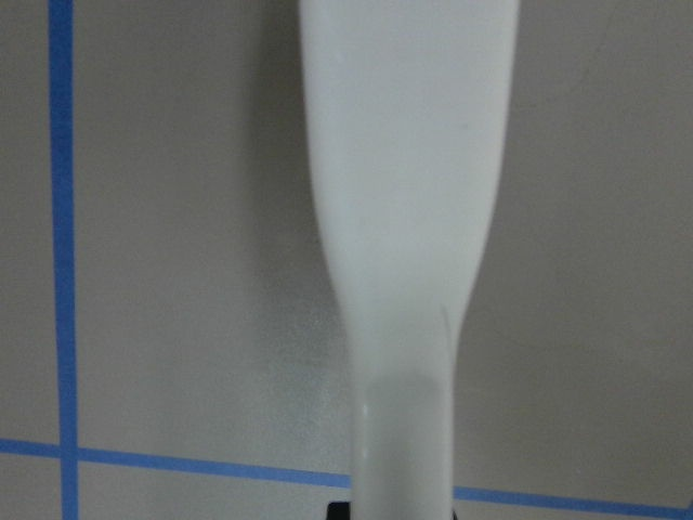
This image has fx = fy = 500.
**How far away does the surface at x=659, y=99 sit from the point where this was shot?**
The surface at x=659, y=99 has a depth from the camera of 0.231 meters.

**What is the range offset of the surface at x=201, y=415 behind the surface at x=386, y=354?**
Seen from the camera, the surface at x=201, y=415 lies further off than the surface at x=386, y=354 by about 0.139 meters.

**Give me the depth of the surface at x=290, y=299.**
The camera depth at the surface at x=290, y=299 is 0.263 meters.

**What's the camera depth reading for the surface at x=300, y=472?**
In camera coordinates, the surface at x=300, y=472 has a depth of 0.307 meters.

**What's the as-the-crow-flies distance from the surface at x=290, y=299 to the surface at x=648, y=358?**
Taking depth into account, the surface at x=290, y=299 and the surface at x=648, y=358 are 0.206 meters apart.

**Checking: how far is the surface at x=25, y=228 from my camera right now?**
Relative to the camera, the surface at x=25, y=228 sits at a depth of 0.242 meters.

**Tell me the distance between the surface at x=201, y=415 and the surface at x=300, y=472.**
The surface at x=300, y=472 lies at a distance from the surface at x=201, y=415 of about 0.071 meters.

